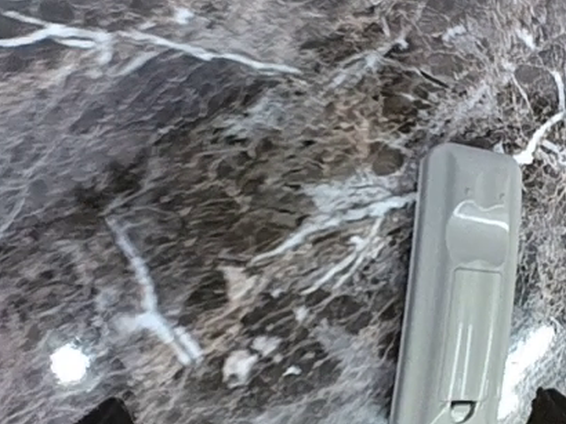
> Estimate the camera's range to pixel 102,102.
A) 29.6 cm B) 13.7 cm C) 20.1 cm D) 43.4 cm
C
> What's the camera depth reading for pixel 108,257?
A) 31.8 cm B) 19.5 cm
B
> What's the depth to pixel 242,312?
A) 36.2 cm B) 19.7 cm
B
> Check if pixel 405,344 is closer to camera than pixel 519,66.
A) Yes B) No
A
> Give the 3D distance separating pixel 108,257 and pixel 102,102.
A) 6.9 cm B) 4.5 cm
A
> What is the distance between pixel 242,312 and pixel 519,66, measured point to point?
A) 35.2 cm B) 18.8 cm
B
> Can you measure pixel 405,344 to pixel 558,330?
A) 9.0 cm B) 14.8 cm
A
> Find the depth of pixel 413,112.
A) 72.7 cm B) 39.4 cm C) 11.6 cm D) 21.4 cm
D
